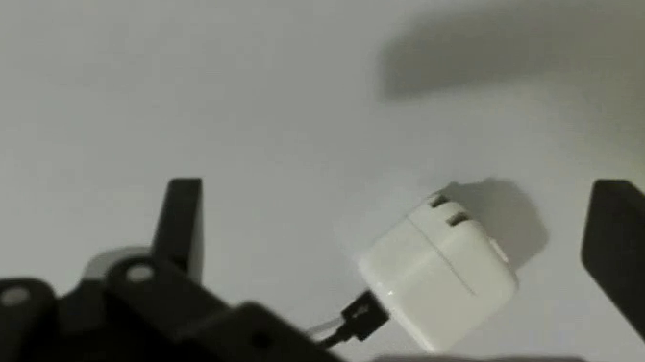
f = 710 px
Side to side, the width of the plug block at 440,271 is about 2.0 inches.
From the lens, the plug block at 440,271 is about 10.8 inches away.
